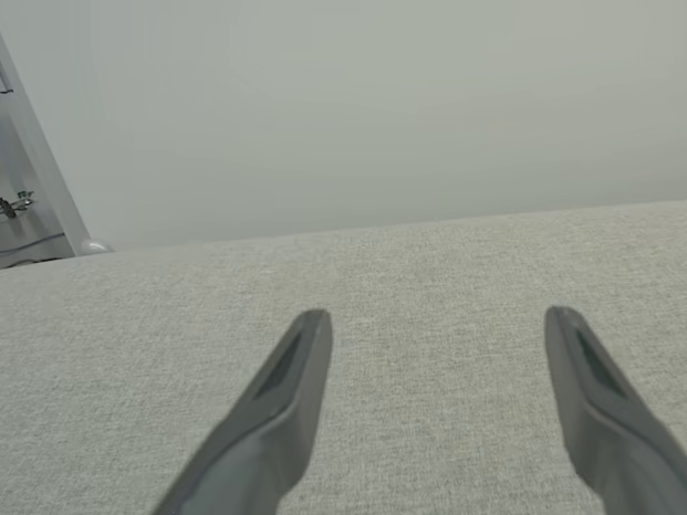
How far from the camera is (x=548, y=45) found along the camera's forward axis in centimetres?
49.9

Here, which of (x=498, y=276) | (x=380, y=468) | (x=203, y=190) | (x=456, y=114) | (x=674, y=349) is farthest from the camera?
(x=203, y=190)

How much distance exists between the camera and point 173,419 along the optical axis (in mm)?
237

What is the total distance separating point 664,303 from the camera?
25.0 centimetres

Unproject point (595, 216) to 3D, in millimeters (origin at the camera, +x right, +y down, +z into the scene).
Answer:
(177, -30, 361)

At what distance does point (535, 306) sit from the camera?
0.865ft

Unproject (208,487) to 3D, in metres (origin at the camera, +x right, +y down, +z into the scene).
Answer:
(-0.017, 0.029, 0.067)

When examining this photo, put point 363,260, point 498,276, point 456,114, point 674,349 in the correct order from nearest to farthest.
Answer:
point 674,349 < point 498,276 < point 363,260 < point 456,114

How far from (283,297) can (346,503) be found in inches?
5.49

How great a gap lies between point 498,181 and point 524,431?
1.385ft

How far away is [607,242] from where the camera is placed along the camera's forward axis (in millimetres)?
314

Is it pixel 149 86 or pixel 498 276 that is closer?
pixel 498 276

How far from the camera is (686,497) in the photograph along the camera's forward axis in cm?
5.9

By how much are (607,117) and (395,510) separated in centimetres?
48.5

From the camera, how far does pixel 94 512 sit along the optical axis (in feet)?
0.669

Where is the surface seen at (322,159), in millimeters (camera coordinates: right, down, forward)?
(-21, -105, 593)

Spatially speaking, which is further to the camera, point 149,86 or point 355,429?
point 149,86

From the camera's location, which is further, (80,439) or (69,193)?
(69,193)

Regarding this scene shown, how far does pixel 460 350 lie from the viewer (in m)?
0.243

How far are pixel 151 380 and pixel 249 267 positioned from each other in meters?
0.107

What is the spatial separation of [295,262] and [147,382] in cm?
12.0

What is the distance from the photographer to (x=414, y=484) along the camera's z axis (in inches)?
7.37

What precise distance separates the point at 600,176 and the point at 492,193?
0.117 meters
